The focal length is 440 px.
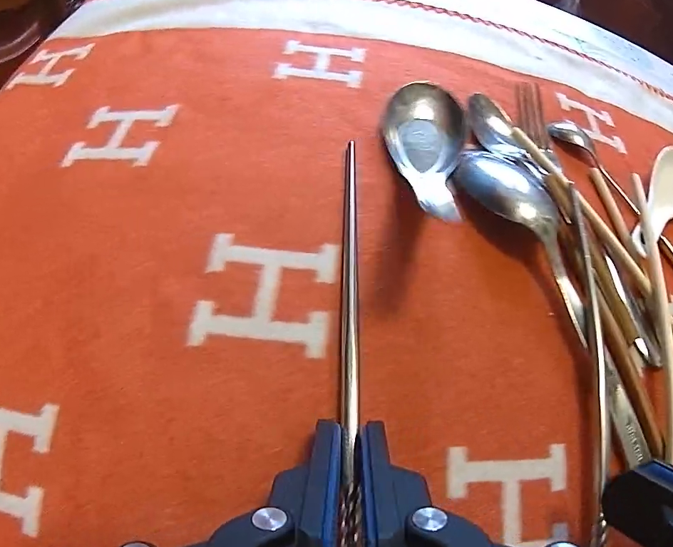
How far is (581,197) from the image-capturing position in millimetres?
183

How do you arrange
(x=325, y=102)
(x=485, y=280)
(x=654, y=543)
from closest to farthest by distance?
(x=654, y=543)
(x=485, y=280)
(x=325, y=102)

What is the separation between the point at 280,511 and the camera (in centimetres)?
7.9

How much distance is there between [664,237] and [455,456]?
174mm

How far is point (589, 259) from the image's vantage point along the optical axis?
0.161m

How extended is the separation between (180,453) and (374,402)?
63mm

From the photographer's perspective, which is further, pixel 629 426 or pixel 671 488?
pixel 629 426

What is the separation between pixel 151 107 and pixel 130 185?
0.177 feet

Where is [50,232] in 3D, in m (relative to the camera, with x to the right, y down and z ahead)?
(-0.118, -0.020, 0.155)

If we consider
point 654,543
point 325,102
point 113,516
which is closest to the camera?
point 654,543

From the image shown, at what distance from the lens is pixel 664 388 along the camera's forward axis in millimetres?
149

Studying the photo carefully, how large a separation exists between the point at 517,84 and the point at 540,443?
222mm

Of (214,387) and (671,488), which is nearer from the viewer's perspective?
(671,488)

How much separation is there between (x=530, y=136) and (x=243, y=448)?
207 mm

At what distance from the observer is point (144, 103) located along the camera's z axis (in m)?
0.199

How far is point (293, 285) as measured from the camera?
154 mm

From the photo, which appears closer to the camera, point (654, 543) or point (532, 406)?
point (654, 543)

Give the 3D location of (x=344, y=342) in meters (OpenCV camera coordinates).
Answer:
(0.003, 0.023, 0.144)

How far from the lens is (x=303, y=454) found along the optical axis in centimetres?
12.4

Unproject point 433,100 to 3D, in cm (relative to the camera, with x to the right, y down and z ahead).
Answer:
(4.7, -8.6, 20.3)

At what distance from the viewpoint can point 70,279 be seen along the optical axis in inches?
5.70

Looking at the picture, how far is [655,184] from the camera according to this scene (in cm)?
20.8

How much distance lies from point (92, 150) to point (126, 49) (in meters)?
0.096
